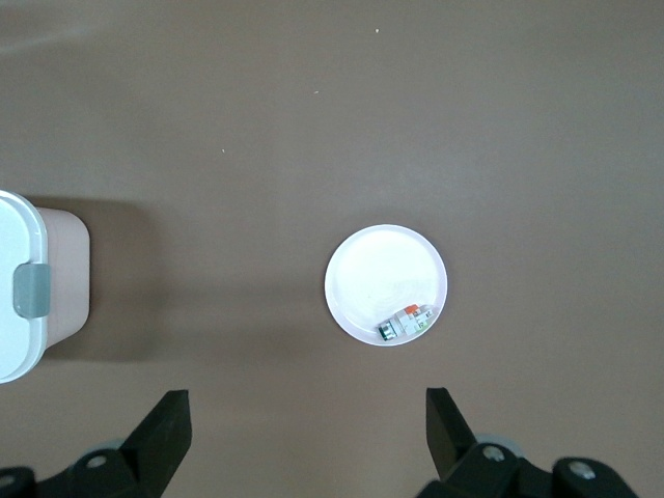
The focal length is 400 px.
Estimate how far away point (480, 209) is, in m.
0.612
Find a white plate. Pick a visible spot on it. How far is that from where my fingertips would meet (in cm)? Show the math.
Where the fingertips would meet: pixel (307, 396), depth ≈ 16.4 cm
White plate: pixel (386, 269), depth ≈ 61.9 cm
Ahead = object depth − fingertip depth = 61.9 − 16.4 = 45.5 cm
Right of the fingertips ≈ 9.1 cm
Down from the fingertips ≈ -3.1 cm
Total distance = √(ahead² + right² + down²) = √(45.5² + 9.1² + (-3.1)²) = 46.5 cm
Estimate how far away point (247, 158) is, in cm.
61.5
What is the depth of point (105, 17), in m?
0.606
